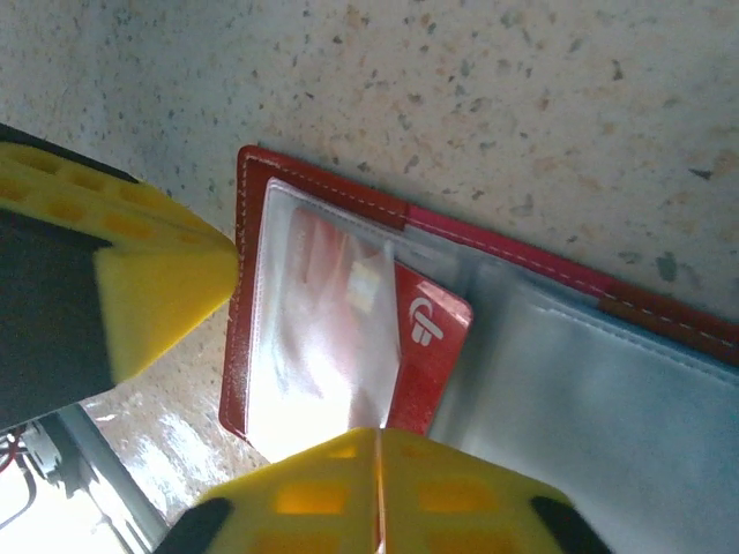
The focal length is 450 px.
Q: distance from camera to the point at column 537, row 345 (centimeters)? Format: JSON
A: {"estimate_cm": 9.0}
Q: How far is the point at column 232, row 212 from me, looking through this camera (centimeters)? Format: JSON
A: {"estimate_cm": 14.6}
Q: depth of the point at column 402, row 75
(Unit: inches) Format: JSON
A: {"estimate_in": 3.9}
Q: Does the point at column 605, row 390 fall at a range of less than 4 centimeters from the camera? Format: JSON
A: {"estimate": false}
